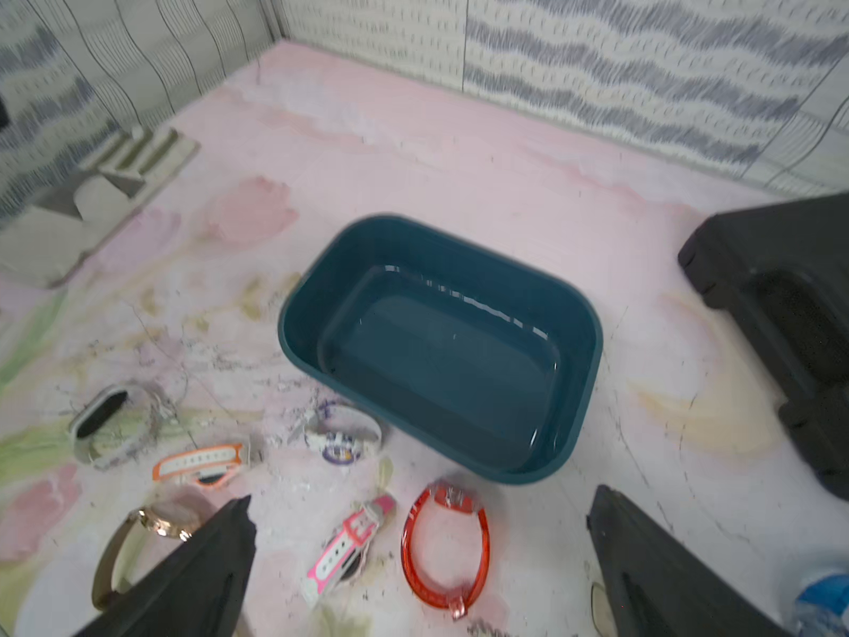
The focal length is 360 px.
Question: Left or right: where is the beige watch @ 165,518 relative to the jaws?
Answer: left

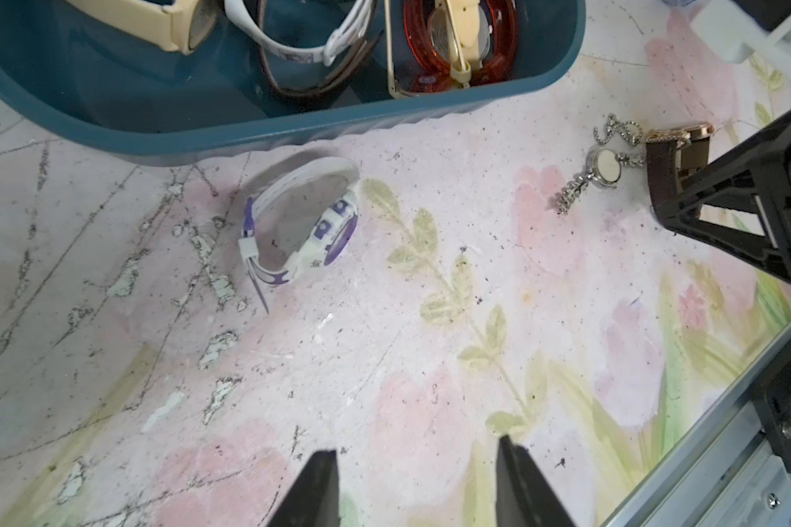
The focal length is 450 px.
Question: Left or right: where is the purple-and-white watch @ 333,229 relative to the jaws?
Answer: left

